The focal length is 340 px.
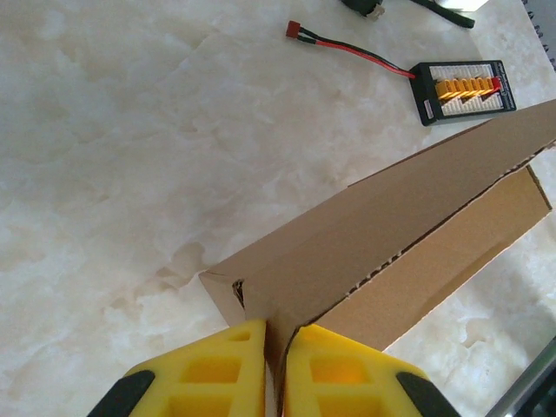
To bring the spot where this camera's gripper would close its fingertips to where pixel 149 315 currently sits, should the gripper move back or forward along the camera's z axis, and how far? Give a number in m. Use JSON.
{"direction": "forward", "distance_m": 0.152}

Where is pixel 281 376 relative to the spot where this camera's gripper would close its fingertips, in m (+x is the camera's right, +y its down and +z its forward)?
(0.001, 0.004, -0.014)

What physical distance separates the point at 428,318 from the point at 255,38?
317 millimetres

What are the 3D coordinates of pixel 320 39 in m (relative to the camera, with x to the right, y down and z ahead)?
(0.047, -0.168, 0.333)

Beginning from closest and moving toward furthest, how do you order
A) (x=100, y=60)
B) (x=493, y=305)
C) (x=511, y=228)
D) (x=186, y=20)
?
(x=511, y=228), (x=100, y=60), (x=186, y=20), (x=493, y=305)

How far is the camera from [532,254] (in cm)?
41.1

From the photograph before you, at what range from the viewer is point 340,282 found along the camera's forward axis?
0.081m

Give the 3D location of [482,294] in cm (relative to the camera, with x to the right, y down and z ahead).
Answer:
(23.0, 9.0, 37.0)

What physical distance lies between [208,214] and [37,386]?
0.158 meters

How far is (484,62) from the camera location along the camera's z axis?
0.407 meters

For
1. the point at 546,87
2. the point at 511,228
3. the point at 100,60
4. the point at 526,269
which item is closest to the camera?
the point at 511,228

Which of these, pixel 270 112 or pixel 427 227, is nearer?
pixel 427 227

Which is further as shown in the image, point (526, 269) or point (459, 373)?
point (526, 269)

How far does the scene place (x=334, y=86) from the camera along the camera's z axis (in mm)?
341

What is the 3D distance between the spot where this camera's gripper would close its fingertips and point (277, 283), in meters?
0.014

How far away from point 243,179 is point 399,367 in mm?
237

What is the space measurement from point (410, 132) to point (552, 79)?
0.990ft

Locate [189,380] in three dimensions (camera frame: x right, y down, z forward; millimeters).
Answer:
(-16, 34, 67)

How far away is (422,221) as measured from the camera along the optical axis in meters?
0.093

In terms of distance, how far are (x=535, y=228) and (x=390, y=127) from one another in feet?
0.785

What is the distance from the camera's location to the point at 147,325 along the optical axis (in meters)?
0.245

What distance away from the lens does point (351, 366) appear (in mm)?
71

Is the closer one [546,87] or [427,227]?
[427,227]

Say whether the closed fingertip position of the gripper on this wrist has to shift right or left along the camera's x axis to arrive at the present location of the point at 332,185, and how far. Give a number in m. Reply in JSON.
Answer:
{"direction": "right", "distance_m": 0.055}

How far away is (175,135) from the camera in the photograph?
10.80 inches

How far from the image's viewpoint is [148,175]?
0.858 feet

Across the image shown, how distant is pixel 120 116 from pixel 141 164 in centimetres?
4.0
